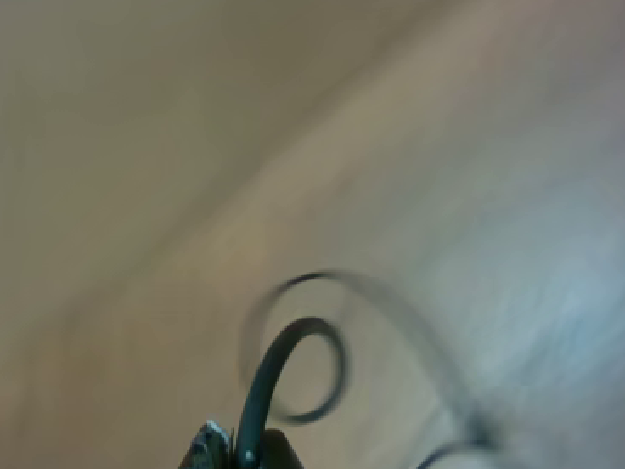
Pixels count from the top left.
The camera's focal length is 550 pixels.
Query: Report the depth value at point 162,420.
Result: 19.4in
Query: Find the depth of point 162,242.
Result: 21.0in
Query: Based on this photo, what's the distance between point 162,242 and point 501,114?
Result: 12.7in
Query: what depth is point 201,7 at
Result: 14.2in
